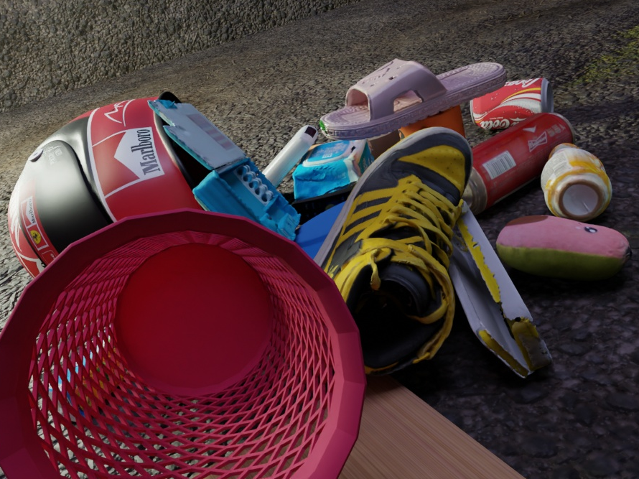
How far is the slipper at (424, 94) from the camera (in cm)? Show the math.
Edges: (323, 133), (500, 64)
Actual size across the view ≈ 22.2 cm
Apparent size = √((500 - 323)² + (133 - 64)²) = 190 px
Focal length ≈ 660 px
Depth = focal length · actual size / apparent size = 660 · 22.2 / 190 = 77.1 cm
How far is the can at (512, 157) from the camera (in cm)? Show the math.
Edges: (463, 195), (572, 128)
Actual size across the view ≈ 14.6 cm
Apparent size = √((572 - 463)² + (195 - 128)²) = 128 px
Depth = focal length · actual size / apparent size = 660 · 14.6 / 128 = 75.3 cm
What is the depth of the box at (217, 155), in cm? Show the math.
Edges: (163, 99), (290, 240)
Actual size across the view ≈ 18.3 cm
Apparent size = √((290 - 163)² + (240 - 99)²) = 190 px
Depth = focal length · actual size / apparent size = 660 · 18.3 / 190 = 63.6 cm
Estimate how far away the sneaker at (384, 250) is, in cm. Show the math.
Edges: (410, 135), (384, 372)
Actual size across the view ≈ 18.6 cm
Apparent size = √((410 - 384)² + (372 - 135)²) = 238 px
Depth = focal length · actual size / apparent size = 660 · 18.6 / 238 = 51.6 cm
